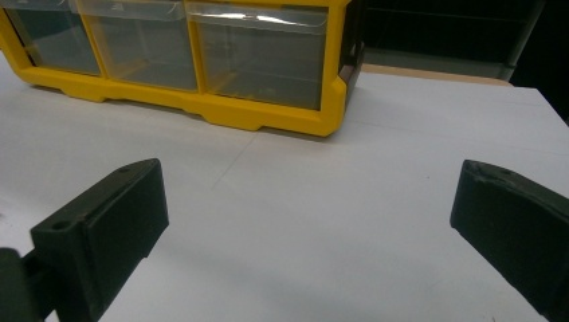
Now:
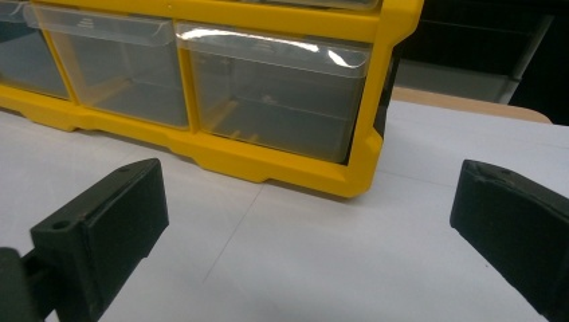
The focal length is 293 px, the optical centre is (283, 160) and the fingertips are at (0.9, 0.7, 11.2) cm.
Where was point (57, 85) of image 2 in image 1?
[90, 65]
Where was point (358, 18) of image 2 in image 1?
out of view
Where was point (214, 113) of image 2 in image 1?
[217, 79]
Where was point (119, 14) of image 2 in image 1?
out of view
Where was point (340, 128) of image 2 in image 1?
[315, 82]
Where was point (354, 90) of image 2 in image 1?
[320, 46]
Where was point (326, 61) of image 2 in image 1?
[297, 23]
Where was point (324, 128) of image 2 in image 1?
[301, 80]
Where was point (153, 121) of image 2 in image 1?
[169, 87]
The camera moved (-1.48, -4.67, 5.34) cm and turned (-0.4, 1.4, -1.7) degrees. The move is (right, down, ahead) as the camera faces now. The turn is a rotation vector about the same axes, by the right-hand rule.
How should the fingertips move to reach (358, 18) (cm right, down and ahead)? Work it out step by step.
Same point in image 1: out of view, so can't triangulate
Estimated depth ≈ 13.6 cm
Right of the camera = (x - centre x) · depth / focal length = (358 - 283) · 13.6 / 293 = 3.5 cm
Down from the camera = (y - centre y) · depth / focal length = (18 - 160) · 13.6 / 293 = -6.6 cm
Offset = (right, down, depth) - fingertips = (3.5, -6.6, 13.6) - (0.9, 0.7, 11.2) = (2.6, -7.3, 2.4) cm
If I closed now, would that point be between the fingertips? no
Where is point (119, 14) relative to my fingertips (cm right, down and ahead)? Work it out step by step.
Same point in image 1: out of view, so can't triangulate
Estimated depth ≈ 18.7 cm
Right of the camera ≈ -10.6 cm
Down from the camera ≈ -9.5 cm
Offset = (right, down, depth) - fingertips = (-10.6, -9.5, 18.7) - (0.9, 0.7, 11.2) = (-11.5, -10.2, 7.5) cm
If I closed now, would that point be between the fingertips? no
